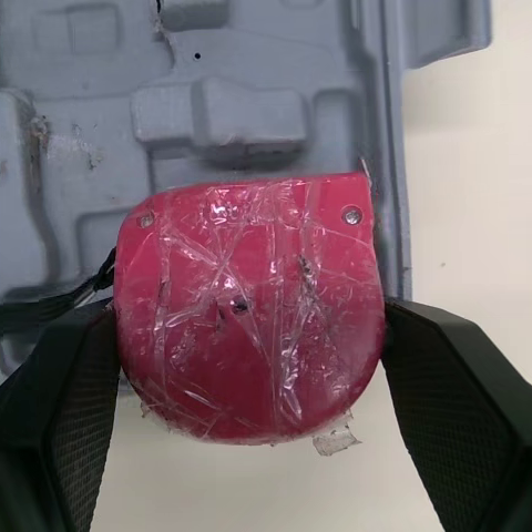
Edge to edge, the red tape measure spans 5.5 centimetres.
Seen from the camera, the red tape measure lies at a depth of 8.7 centimetres.
